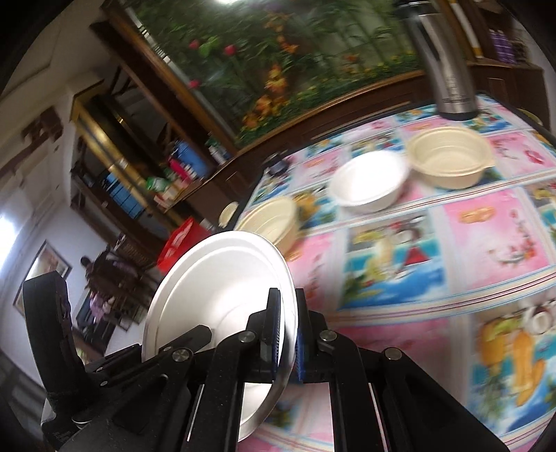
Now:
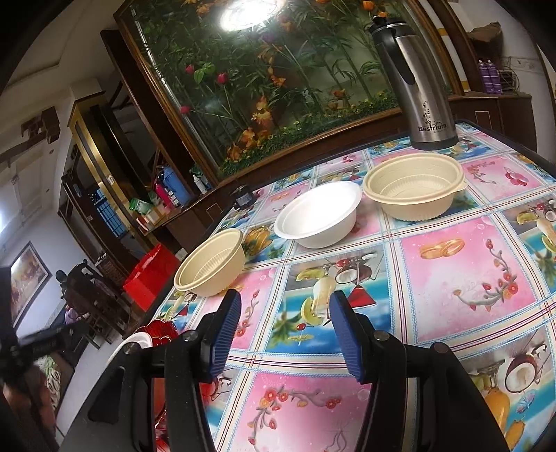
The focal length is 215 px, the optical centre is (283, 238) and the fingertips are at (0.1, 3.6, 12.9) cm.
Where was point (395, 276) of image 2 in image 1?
[442, 237]
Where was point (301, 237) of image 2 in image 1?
[359, 204]
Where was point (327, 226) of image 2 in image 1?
[383, 193]
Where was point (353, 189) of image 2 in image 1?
[397, 158]
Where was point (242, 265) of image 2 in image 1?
[296, 231]
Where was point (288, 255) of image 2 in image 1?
[341, 220]
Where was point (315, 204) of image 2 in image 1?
[362, 171]
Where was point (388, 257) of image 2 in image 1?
[434, 221]
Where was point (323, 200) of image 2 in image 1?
[370, 168]
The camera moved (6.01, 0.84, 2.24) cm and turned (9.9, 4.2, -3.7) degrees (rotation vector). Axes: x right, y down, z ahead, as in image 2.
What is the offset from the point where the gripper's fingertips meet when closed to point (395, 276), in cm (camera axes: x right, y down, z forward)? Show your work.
In image 1: (442, 237)
Lens distortion: too large to triangulate
Depth by eye ≈ 18.9 cm
Right of the camera ≈ 11.1 cm
Down from the camera ≈ 3.7 cm
Offset = (right, down, depth) - fingertips = (11.1, 3.7, 18.9) - (0.1, 3.6, 12.9) = (11.0, 0.1, 6.0) cm
Between the fingers? no
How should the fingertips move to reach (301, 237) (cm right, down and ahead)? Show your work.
In image 1: (359, 204)
Lens distortion: too large to triangulate
Depth by eye ≈ 24.6 cm
Right of the camera = (x - centre x) × depth / focal length = (301 - 283) × 24.6 / 215 = 2.1 cm
Down from the camera = (y - centre y) × depth / focal length = (237 - 238) × 24.6 / 215 = -0.1 cm
Offset = (right, down, depth) - fingertips = (2.1, -0.1, 24.6) - (0.1, 3.6, 12.9) = (2.0, -3.7, 11.7) cm
Between the fingers? no
